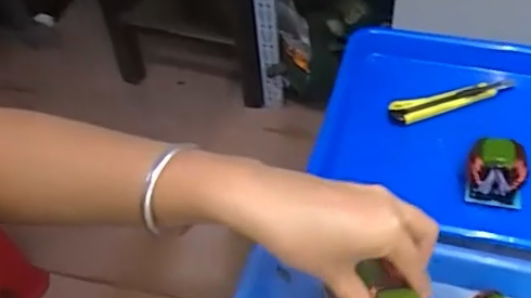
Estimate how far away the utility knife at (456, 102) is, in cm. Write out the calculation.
Edges: (387, 113), (513, 87)
True size parallel to the image plane ≈ 12.6 cm
Size in the image = √((513 − 387)² + (113 − 87)²) = 129 px
Focal length ≈ 600 px
Distance from the camera = focal length × true size ÷ size in the image = 600 × 12.6 ÷ 129 = 58.6 cm
